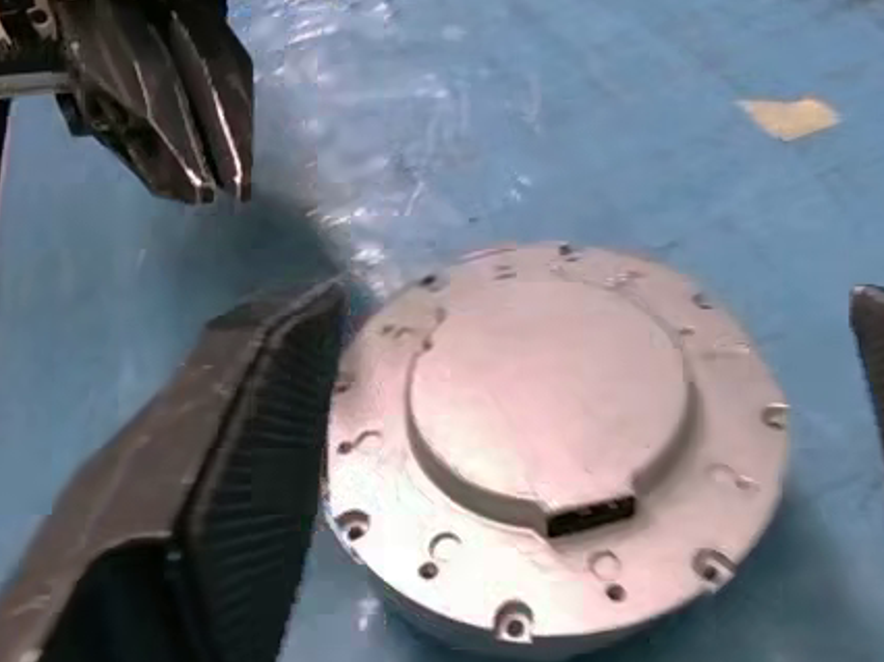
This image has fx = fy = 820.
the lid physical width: 0.091 meters
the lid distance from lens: 0.160 meters
